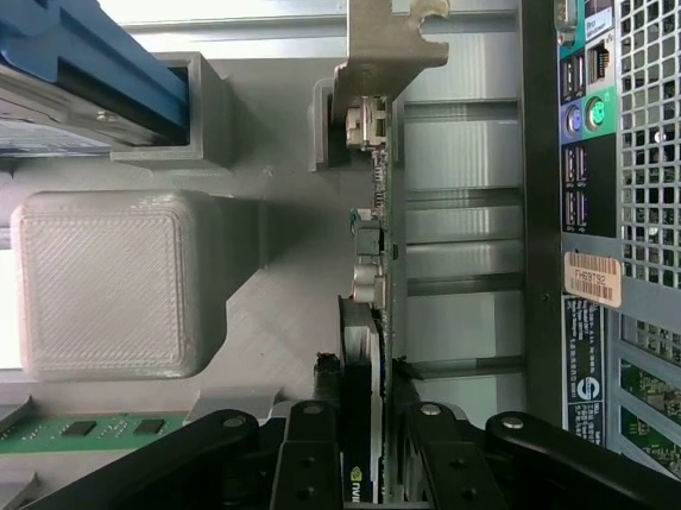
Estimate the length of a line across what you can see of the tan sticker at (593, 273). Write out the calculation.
Real size ≈ 1.8 cm
Edge pixels: (589, 300), (596, 255)
Apparent size = √((596 - 589)² + (300 - 255)²) = 46 px
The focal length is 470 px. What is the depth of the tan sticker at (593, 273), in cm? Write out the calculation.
Distance from the camera = focal length × real size / apparent size = 470 × 1.8 / 46 = 18.4 cm
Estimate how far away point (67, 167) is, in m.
0.202
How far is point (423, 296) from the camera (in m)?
0.219
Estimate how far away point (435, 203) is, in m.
0.217
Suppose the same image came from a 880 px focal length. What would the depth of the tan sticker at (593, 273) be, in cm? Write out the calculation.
Distance from the camera = focal length × real size / apparent size = 880 × 1.8 / 46 = 34.4 cm
